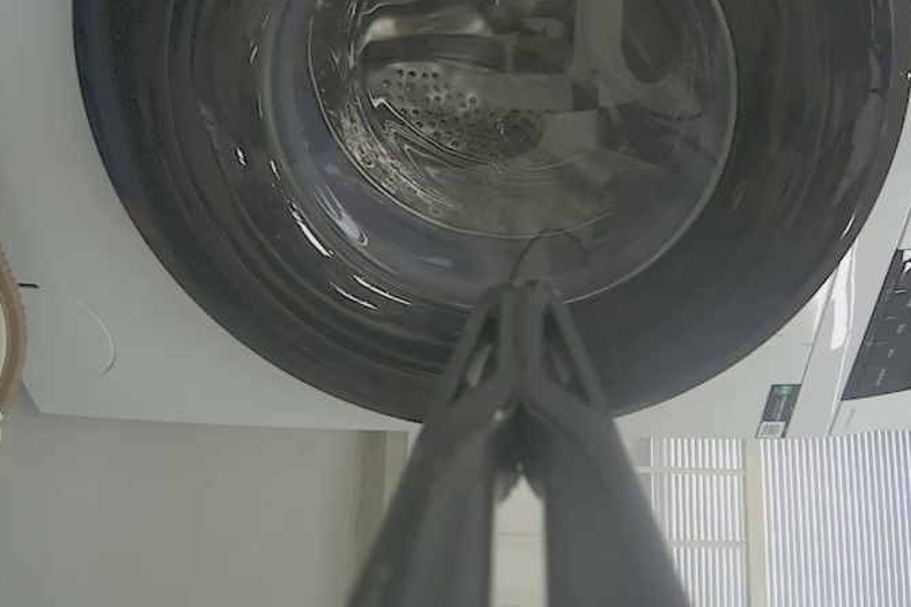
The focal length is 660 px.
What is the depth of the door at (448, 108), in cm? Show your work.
Actual span: about 49.1 cm
Edge pixels: (85, 108), (904, 108)
Span in the image = 904 - 85 = 819 px
Distance = focal length * actual span / span in the image = 660 * 49.1 / 819 = 39.6 cm
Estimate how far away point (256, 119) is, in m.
0.432
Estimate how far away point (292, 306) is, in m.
0.481
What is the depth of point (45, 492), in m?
0.670
